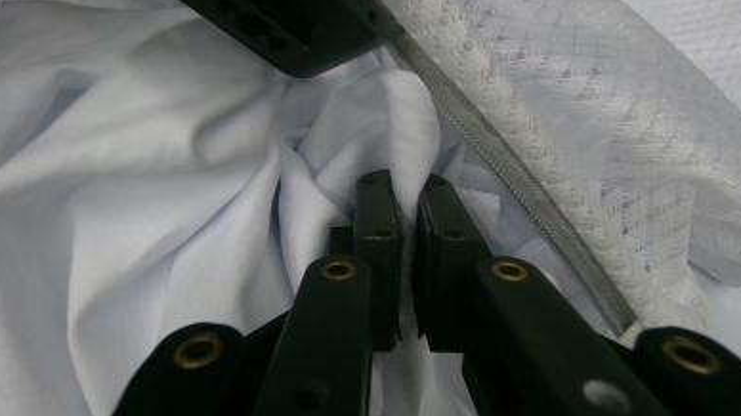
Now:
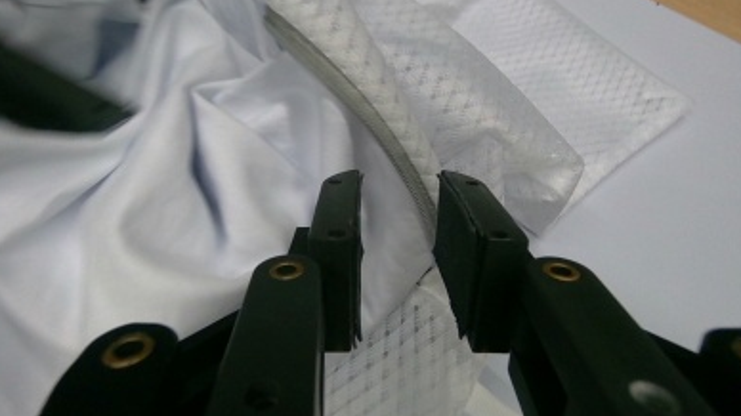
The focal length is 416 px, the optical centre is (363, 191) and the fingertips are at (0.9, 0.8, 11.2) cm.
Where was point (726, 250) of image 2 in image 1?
out of view
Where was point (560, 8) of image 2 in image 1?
out of view
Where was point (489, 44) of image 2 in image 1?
[661, 27]
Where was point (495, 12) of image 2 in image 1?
out of view
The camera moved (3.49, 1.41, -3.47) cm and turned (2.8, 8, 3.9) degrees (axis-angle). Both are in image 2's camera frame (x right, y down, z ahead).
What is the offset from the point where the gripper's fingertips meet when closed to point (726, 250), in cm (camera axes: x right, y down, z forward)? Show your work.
In image 1: out of view, so can't triangulate
Depth by eye ≈ 23.5 cm
Right of the camera ≈ 20.8 cm
Down from the camera ≈ 3.4 cm
From the fingertips = (right, down, depth) − fingertips = (20.8, 3.4, 23.5) − (0.9, 0.8, 11.2) = (19.9, 2.6, 12.3) cm
Between the fingers? no
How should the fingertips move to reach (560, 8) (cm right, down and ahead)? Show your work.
In image 1: out of view, so can't triangulate
Depth by eye ≈ 29.4 cm
Right of the camera ≈ 14.1 cm
Down from the camera ≈ -13.1 cm
From the fingertips = (right, down, depth) − fingertips = (14.1, -13.1, 29.4) − (0.9, 0.8, 11.2) = (13.2, -13.9, 18.2) cm
Between the fingers? no
